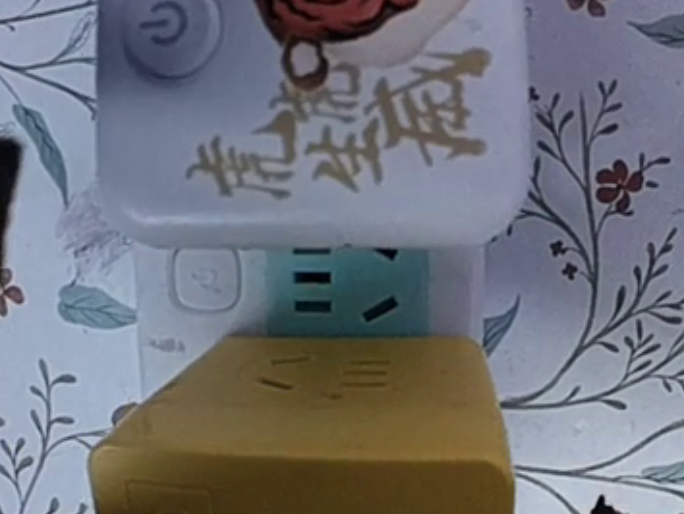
Input: In this picture, how far from the camera is the spot at (26, 66)?
Output: approx. 6.9 in
Input: Less than 8 in from the camera: is that where the spot at (628, 352) is? True or false?
Output: true
Input: Which has the lower depth value, the spot at (408, 0) or the spot at (29, 190)?
Output: the spot at (408, 0)
Input: I want to know how far the spot at (22, 126) is from the camera.
Output: approx. 6.9 in
Input: Report the depth value at the spot at (555, 339).
Output: approx. 6.4 in
